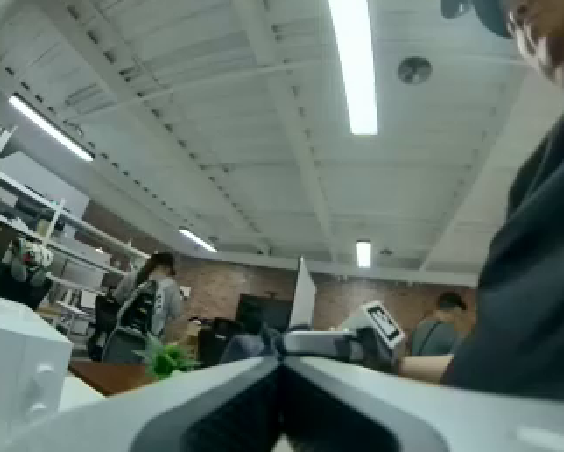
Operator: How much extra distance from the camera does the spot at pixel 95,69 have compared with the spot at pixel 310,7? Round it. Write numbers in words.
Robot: thirty-three centimetres
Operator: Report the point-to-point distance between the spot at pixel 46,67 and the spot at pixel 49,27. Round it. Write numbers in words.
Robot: fifty-three centimetres
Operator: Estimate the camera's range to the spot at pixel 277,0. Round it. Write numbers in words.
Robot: one hundred thirty-three centimetres
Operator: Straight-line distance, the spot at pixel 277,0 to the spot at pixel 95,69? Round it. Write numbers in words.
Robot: one hundred fifty-three centimetres
